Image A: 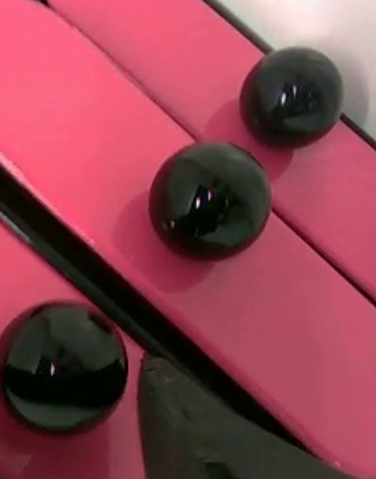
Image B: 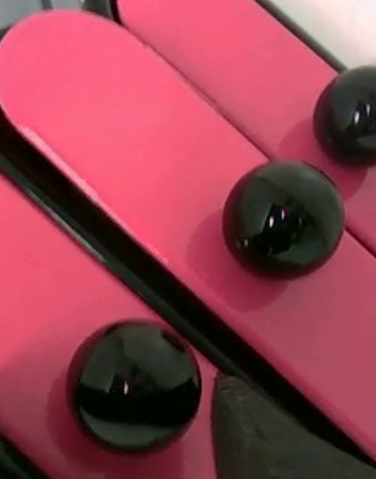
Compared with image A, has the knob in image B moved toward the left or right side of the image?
right
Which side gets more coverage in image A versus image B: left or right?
right
